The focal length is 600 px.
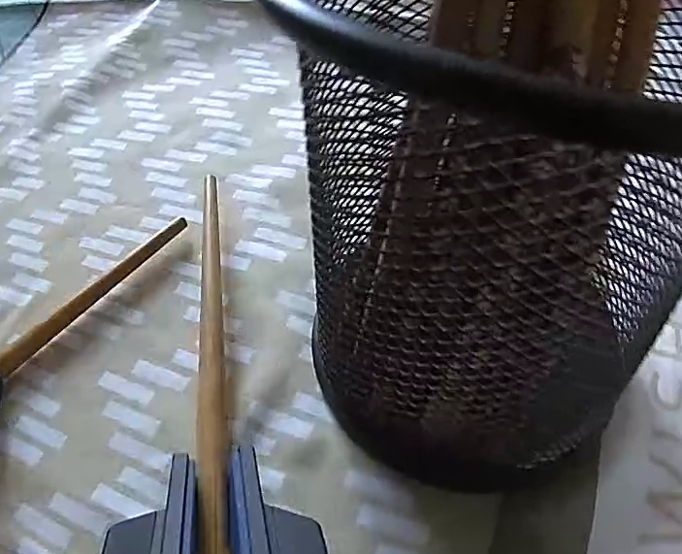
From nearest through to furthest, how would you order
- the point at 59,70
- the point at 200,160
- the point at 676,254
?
1. the point at 676,254
2. the point at 200,160
3. the point at 59,70

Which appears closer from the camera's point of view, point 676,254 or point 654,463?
point 676,254

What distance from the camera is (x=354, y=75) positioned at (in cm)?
6.5

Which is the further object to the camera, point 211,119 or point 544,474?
point 211,119

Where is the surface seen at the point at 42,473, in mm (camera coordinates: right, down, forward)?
(-71, 48, 125)

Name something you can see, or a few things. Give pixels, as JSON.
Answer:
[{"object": "mesh holder", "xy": [514, 276]}]

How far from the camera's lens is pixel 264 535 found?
0.09 meters

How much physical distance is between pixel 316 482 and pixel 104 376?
0.06m

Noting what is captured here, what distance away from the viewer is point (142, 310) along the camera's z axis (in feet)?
0.52

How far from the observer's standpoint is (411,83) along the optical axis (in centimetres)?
6.0

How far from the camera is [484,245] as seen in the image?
0.251ft

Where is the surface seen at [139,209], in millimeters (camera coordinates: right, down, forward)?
(-66, -23, 188)

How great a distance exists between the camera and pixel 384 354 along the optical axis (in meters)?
0.11

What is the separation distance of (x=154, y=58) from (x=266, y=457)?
0.657 feet

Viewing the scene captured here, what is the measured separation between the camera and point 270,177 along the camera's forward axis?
196mm

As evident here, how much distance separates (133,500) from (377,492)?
0.182ft

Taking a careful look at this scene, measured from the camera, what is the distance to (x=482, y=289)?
0.270ft

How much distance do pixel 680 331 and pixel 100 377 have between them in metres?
0.16
